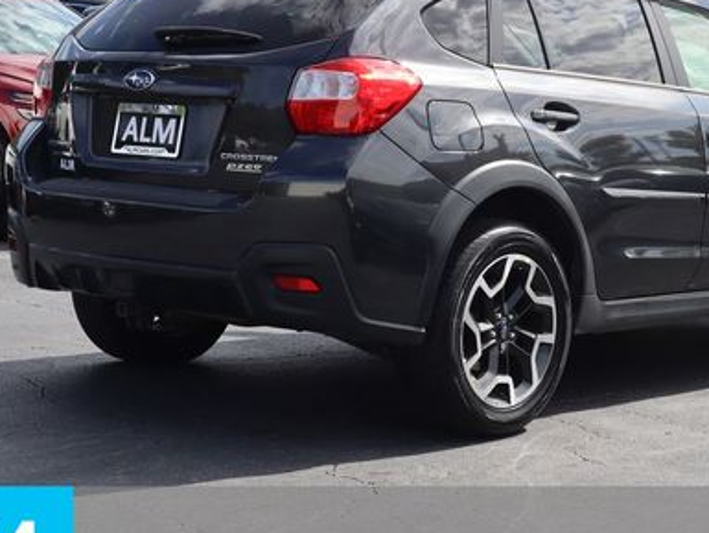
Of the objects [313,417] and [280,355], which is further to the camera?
[280,355]

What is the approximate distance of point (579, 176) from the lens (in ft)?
21.1

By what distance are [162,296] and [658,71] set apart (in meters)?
2.28

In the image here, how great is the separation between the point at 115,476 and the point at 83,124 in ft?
4.66

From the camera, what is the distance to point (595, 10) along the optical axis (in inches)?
270

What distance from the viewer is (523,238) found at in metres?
6.21

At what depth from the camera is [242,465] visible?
5.82m

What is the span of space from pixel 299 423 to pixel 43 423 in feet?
3.00

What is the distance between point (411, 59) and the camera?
5.99 metres

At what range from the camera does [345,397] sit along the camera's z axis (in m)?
6.99

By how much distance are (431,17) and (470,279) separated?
936mm

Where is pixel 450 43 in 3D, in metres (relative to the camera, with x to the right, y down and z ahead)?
(0.34, -0.79, 6.19)

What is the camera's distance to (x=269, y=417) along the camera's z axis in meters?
6.57

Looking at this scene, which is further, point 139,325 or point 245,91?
point 139,325

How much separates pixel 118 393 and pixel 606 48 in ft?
7.59

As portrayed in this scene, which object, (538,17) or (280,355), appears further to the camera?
(280,355)

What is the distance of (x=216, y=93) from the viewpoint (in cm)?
596

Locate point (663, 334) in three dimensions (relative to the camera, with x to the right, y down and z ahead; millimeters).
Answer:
(1550, 342, 8800)

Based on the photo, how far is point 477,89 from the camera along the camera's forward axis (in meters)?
6.14

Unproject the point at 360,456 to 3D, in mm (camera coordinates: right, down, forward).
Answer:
(19, 640, 5979)

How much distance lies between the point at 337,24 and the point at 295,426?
1.48 meters
